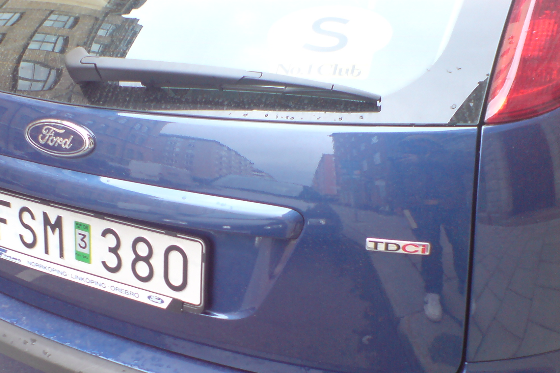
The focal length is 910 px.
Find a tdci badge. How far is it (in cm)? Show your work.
Position in the image: (397, 246)
Endpoints: (366, 243), (429, 249)
Apparent size = sqrt((429 - 366)^2 + (249 - 243)^2) = 63 px
Real size ≈ 9.5 cm
Distance from the camera = focal length * real size / apparent size = 910 * 9.5 / 63 = 137.2 cm
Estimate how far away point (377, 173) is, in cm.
135.0
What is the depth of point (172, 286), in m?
1.534
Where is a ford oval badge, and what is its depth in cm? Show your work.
Position in the image: (59, 137)
Endpoints: (25, 131), (94, 144)
Apparent size = sqrt((94 - 25)^2 + (144 - 131)^2) = 70 px
Real size ≈ 11.8 cm
Distance from the camera = focal length * real size / apparent size = 910 * 11.8 / 70 = 153.4 cm
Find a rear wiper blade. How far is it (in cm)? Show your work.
Position in the image: (198, 77)
Endpoints: (65, 63), (378, 96)
Apparent size = sqrt((378 - 65)^2 + (96 - 63)^2) = 315 px
Real size ≈ 50.3 cm
Distance from the camera = focal length * real size / apparent size = 910 * 50.3 / 315 = 145.3 cm
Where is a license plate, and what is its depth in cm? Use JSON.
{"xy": [90, 248], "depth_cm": 158.7}
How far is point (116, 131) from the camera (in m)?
1.488
